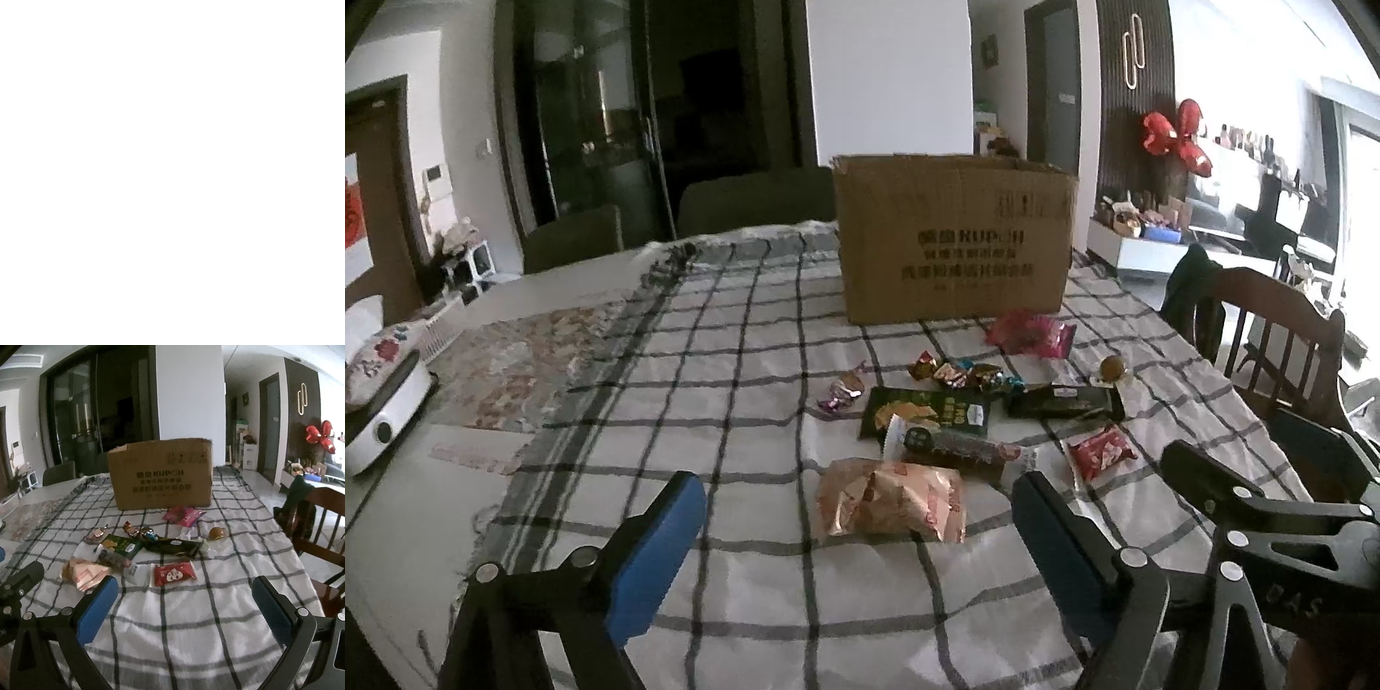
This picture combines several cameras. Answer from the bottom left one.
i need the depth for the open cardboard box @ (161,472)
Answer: Around 34.1 centimeters.
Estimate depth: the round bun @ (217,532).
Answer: The round bun @ (217,532) sits about 27.6 centimeters away.
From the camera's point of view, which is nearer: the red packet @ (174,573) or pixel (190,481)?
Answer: Looks like the red packet @ (174,573).
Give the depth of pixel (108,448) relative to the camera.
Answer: Around 162.6 centimeters.
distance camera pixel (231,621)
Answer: The depth is 14.9 centimeters.
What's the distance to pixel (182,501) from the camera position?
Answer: 37.7 centimeters from the camera.
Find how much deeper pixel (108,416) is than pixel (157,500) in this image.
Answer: 105.5 centimeters, approximately.
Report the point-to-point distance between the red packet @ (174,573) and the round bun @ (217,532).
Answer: Close to 11.3 centimeters.
